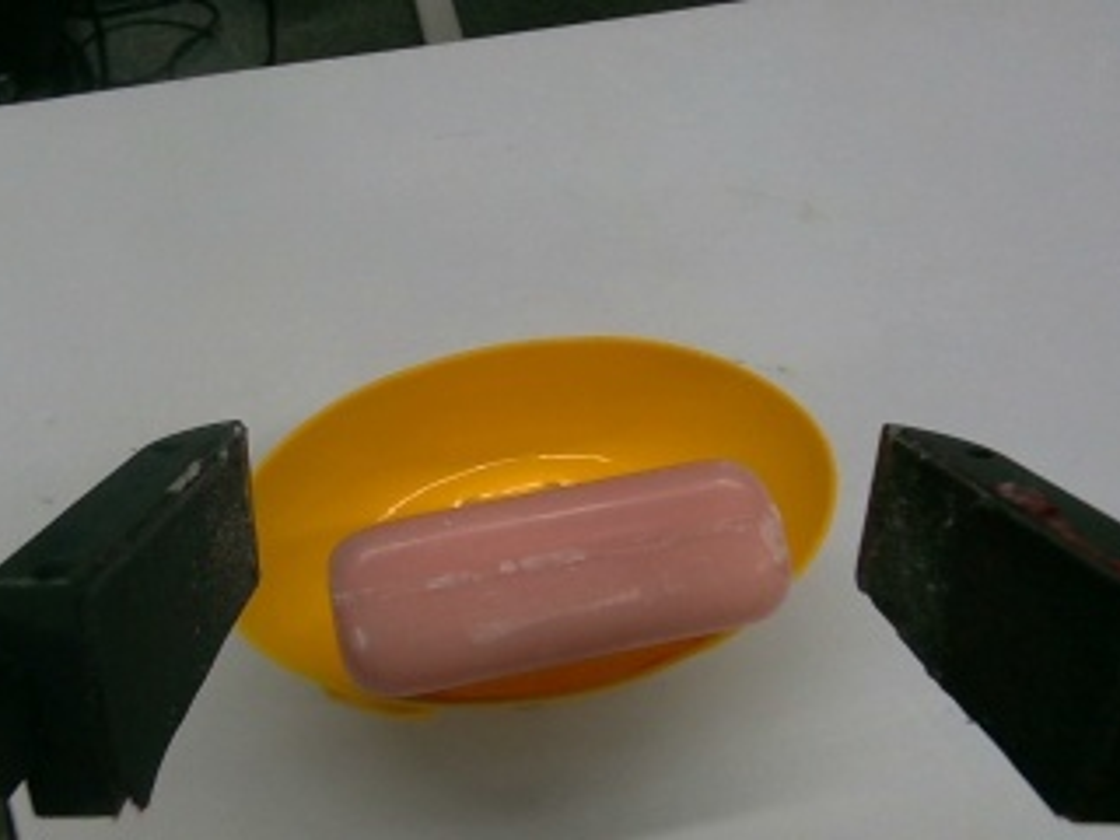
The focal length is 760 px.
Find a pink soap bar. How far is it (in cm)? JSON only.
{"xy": [561, 575], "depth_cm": 12.3}
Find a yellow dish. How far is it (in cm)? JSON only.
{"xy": [516, 418], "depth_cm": 18.1}
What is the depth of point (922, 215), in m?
0.267
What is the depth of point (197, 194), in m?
0.273
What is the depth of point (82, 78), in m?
1.451
